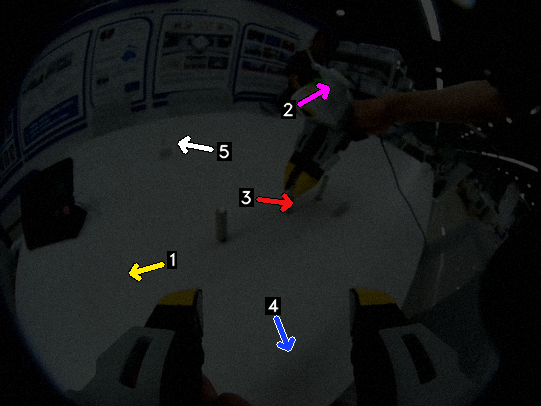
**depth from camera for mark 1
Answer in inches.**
7

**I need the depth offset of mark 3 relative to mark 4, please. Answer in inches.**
6

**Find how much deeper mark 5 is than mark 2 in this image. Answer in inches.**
13

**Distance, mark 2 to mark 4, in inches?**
12

